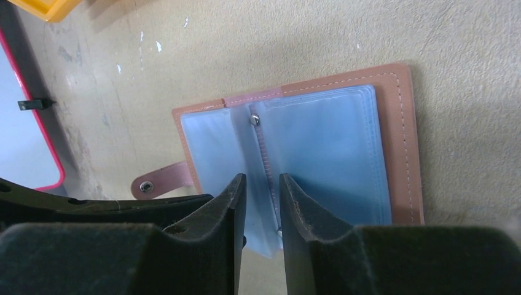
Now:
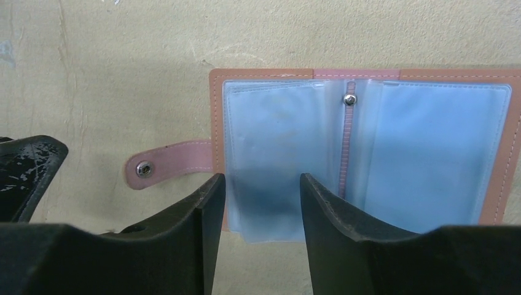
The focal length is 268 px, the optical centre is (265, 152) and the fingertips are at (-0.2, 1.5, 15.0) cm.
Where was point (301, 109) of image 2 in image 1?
[222, 132]
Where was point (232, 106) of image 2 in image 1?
[188, 134]
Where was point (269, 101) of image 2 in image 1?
[205, 128]
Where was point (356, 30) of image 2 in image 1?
[257, 61]
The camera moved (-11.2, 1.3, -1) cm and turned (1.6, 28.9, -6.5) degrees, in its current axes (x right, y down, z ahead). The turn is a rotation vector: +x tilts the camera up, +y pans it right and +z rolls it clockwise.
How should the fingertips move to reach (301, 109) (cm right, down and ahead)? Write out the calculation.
In image 1: (222, 132)
Lens distortion: small
With the camera's turn undone = (222, 132) rotated by (-1.6, -28.9, 6.5) degrees = (59, 121)
Parallax in x = 59 - 301 = -242 px
Pixels from centre = 59 - 265 = -206 px
Depth = (focal length · move right - pixels from centre · move ahead) / parallax = (268 · (-11.2) - (-206) · (-1)) / (-242) = (-3001.6 - 206) / (-242) = -3207.6 / (-242) = 13.3 cm
Right of the camera = (x - centre x) · depth / focal length = (301 - 265) · 13.3 / 268 = 1.8 cm
Down from the camera = (y - centre y) · depth / focal length = (109 - 152) · 13.3 / 268 = -2.1 cm
From the fingertips = (right, down, depth) - fingertips = (1.8, -2.1, 13.3) - (-0.2, 1.5, 15.0) = (2.0, -3.6, -1.7) cm
Between the fingers? no
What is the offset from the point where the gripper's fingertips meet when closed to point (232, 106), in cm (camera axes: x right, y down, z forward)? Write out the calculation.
In image 1: (188, 134)
Lens distortion: small
With the camera's turn undone = (188, 134) rotated by (-1.6, -28.9, 6.5) degrees = (2, 115)
Parallax in x = 2 - 232 = -230 px
Pixels from centre = 2 - 265 = -263 px
Depth = (focal length · move right - pixels from centre · move ahead) / parallax = (268 · (-11.2) - (-263) · (-1)) / (-230) = (-3001.6 - 263) / (-230) = -3264.6 / (-230) = 14.2 cm
Right of the camera = (x - centre x) · depth / focal length = (232 - 265) · 14.2 / 268 = -1.7 cm
Down from the camera = (y - centre y) · depth / focal length = (106 - 152) · 14.2 / 268 = -2.4 cm
From the fingertips = (right, down, depth) - fingertips = (-1.7, -2.4, 14.2) - (-0.2, 1.5, 15.0) = (-1.5, -3.9, -0.8) cm
Between the fingers? no
